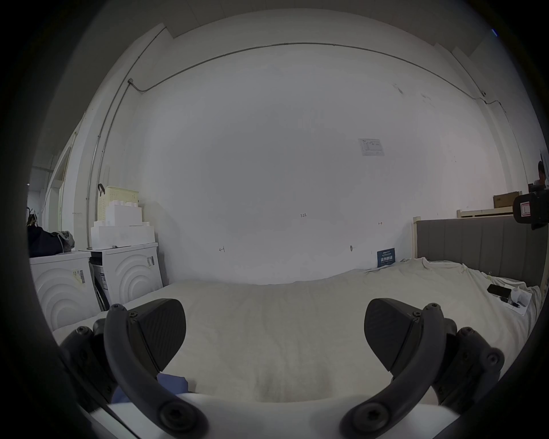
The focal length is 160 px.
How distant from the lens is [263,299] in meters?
0.817

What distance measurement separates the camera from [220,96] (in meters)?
1.262

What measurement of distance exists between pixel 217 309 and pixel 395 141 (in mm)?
1843

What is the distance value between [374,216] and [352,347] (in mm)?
1016

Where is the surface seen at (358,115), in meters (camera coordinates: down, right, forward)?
(-0.934, 0.744, 1.135)

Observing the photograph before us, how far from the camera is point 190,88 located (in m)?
1.313

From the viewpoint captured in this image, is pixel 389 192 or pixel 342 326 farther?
pixel 389 192

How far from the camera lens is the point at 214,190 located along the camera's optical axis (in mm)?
1230

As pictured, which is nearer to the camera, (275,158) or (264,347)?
(264,347)

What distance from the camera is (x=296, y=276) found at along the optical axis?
1.141 meters

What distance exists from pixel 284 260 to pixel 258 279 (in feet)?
0.811

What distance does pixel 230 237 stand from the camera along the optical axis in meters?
1.204

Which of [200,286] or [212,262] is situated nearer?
[200,286]

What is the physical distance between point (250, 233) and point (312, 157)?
2.454 feet

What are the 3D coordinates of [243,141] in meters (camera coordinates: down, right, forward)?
(-0.645, -0.260, 1.219)

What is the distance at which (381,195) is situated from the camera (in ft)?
3.629

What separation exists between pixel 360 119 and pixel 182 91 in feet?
6.513

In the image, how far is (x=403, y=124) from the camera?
1.083 meters

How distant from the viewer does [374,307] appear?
3.11 inches

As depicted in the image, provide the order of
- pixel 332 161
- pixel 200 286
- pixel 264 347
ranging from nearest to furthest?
1. pixel 264 347
2. pixel 200 286
3. pixel 332 161

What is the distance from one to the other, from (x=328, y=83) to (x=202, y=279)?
7.134 feet

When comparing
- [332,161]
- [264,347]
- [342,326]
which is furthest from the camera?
[332,161]

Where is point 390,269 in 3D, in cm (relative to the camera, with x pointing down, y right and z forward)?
(34.5, 79.7, 90.2)
